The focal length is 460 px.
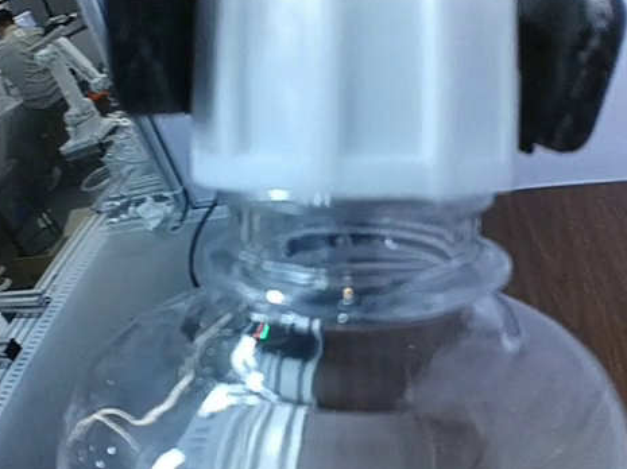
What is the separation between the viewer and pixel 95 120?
3.943 feet

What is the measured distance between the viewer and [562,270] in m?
0.47

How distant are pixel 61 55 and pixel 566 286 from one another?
1.29 m

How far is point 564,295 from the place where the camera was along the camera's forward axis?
0.44 m

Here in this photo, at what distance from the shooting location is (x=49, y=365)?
57.1 cm

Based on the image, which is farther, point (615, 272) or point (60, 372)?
point (60, 372)

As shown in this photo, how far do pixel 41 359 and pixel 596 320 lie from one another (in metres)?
0.73

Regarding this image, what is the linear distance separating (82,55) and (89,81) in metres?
0.08

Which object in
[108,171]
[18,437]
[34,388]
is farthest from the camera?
[108,171]

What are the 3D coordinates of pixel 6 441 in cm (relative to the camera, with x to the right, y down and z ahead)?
(-41.9, 27.1, 47.8)

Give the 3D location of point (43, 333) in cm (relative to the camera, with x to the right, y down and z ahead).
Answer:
(-43.3, 15.2, 63.4)

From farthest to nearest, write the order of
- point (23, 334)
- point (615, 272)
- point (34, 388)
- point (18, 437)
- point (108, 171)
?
point (108, 171), point (23, 334), point (34, 388), point (18, 437), point (615, 272)

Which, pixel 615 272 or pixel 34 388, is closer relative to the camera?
pixel 615 272

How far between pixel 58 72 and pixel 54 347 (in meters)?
0.86

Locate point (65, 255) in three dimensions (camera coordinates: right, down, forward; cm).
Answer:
(-48.5, 3.6, 80.6)

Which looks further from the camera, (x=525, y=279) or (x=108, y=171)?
(x=108, y=171)

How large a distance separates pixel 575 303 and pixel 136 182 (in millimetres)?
815

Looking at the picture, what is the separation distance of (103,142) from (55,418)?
34.26 inches

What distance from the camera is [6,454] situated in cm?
46.0

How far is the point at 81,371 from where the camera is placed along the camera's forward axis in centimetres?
54.5

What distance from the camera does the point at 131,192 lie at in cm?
86.8

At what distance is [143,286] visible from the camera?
0.65 m

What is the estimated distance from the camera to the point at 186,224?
0.75 metres
